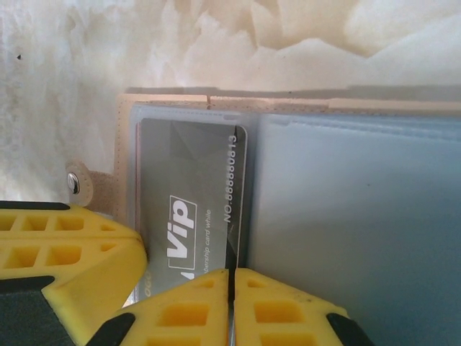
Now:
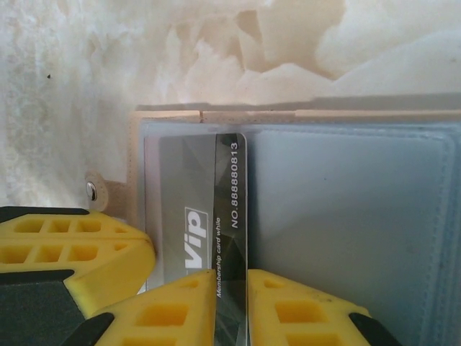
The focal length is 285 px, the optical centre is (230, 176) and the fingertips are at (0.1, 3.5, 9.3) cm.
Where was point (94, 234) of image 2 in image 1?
[76, 233]
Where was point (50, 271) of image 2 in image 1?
[24, 278]
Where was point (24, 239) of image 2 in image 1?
out of view
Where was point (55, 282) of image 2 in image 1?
[31, 292]
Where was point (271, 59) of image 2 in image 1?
[290, 34]
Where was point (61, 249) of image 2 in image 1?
[37, 251]
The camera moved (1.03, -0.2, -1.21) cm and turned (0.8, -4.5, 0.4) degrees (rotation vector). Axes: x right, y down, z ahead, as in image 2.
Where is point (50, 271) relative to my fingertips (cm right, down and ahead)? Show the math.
In image 1: (24, 278)
Lens distortion: small
Without the rotation = (24, 278) rotated by (-0.8, 4.5, -0.4) degrees = (56, 278)
Parallax in y = 278 − 271 = 7 px, too small to triangulate
Depth by eye ≈ 10.2 cm
Right of the camera ≈ -6.6 cm
Down from the camera ≈ 3.5 cm
From the fingertips = (right, down, depth) − fingertips = (-6.6, 3.5, 10.2) − (0.1, 3.5, 9.3) = (-6.7, 0.0, 0.9) cm
Between the fingers? no
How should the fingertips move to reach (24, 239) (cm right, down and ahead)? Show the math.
In image 1: out of view, so can't triangulate
Depth by eye ≈ 11.4 cm
Right of the camera ≈ -8.4 cm
Down from the camera ≈ 2.6 cm
From the fingertips = (right, down, depth) − fingertips = (-8.4, 2.6, 11.4) − (0.1, 3.5, 9.3) = (-8.5, -0.9, 2.1) cm
Between the fingers? no
